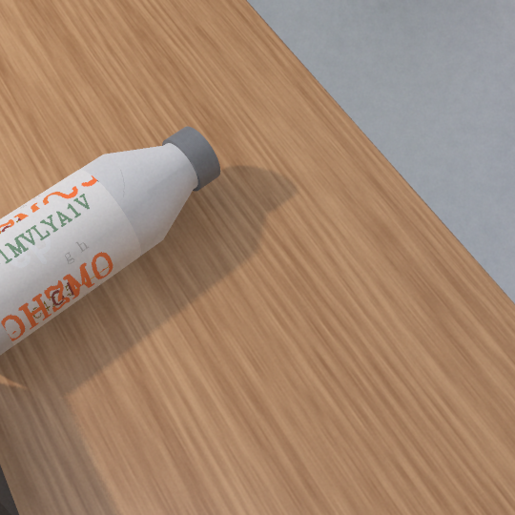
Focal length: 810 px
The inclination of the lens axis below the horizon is 57°.
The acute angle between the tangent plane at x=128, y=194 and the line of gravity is 61°.
